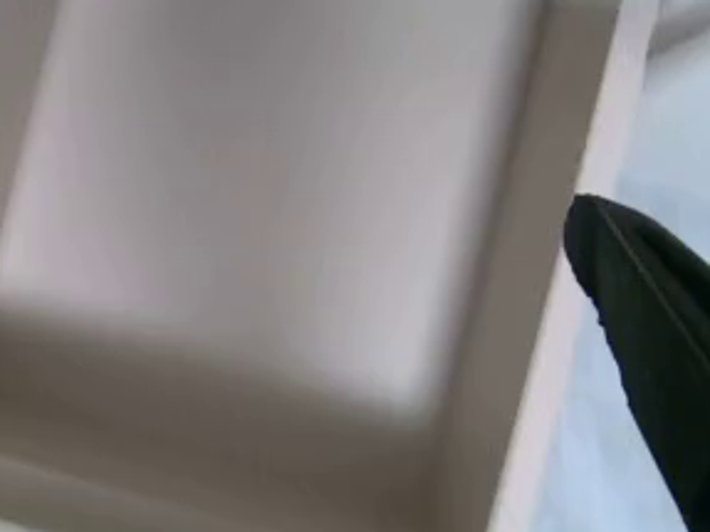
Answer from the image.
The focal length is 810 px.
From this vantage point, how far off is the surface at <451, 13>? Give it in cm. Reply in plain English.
In camera coordinates, the surface at <451, 13> has a depth of 52.0 centimetres.

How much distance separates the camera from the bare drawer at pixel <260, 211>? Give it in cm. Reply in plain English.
Measured from the camera, the bare drawer at pixel <260, 211> is 52.2 centimetres away.

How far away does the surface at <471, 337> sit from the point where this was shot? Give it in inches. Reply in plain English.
The depth of the surface at <471, 337> is 20.0 inches.

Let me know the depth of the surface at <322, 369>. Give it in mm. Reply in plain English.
Along the camera's viewing axis, the surface at <322, 369> is 535 millimetres out.

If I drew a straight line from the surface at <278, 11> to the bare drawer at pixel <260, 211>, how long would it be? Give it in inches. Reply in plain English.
The direct distance between the surface at <278, 11> and the bare drawer at pixel <260, 211> works out to 5.1 inches.

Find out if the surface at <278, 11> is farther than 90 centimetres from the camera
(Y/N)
N

